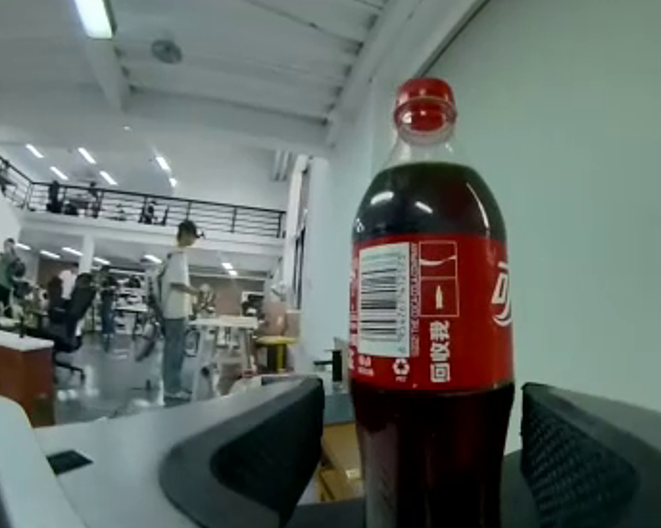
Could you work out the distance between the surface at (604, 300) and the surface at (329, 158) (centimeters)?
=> About 265.0 centimeters apart.
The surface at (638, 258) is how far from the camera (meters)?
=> 0.422 meters, roughly.
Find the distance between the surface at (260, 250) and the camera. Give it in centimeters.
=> 450.3 centimeters, roughly.
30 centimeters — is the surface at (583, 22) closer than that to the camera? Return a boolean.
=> false
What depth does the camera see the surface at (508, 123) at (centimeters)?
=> I'd estimate 85.3 centimeters.
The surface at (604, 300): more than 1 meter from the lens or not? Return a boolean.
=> false
